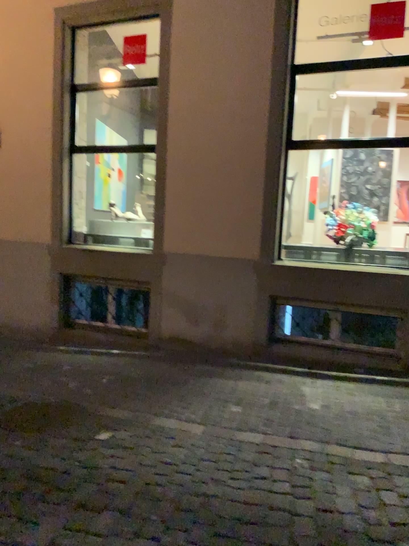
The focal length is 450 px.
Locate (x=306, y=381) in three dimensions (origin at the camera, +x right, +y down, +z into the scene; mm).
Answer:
(1033, 1149, 4535)

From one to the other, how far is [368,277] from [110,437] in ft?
10.2

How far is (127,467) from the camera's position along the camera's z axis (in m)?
2.89

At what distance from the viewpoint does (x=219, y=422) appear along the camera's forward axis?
363cm

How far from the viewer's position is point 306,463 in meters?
2.98

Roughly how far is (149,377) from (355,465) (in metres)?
2.46

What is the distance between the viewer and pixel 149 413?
12.6ft

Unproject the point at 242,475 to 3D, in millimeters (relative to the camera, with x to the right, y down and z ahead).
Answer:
(242, 1290, 2801)

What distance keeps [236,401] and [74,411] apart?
1.43 meters

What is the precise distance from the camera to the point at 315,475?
9.23ft

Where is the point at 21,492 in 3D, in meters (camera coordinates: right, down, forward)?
(-1.05, 1.30, 2.60)

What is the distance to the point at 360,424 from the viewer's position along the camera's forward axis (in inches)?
140

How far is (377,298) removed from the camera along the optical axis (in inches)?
193

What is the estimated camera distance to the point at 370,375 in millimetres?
4699

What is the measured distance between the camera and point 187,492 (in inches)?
102
